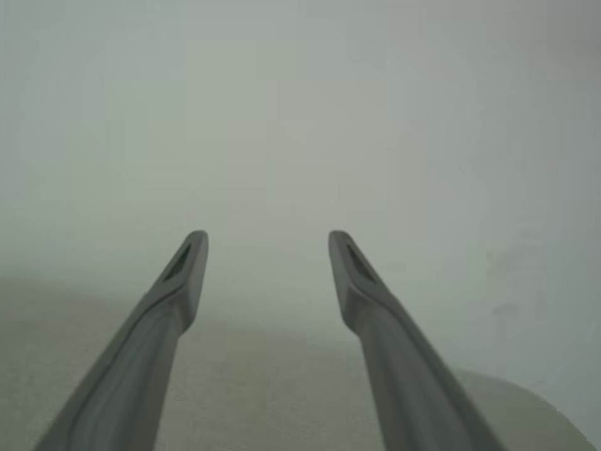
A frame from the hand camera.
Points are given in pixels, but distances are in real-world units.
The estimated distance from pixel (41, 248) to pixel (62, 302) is 334 millimeters.
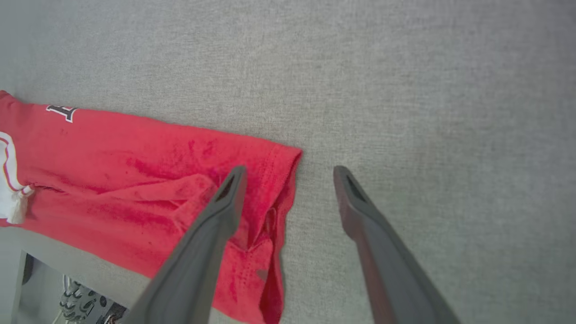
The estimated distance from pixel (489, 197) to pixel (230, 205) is 142 millimeters.
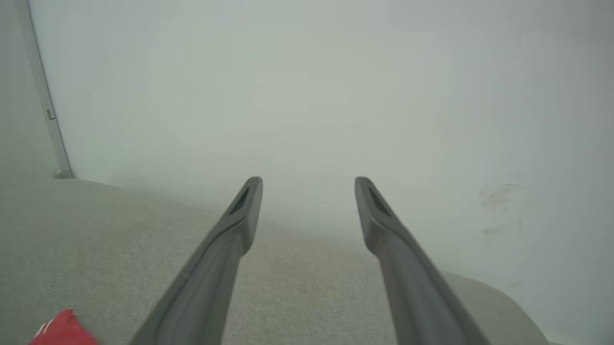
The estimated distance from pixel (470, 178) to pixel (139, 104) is 926 millimeters.
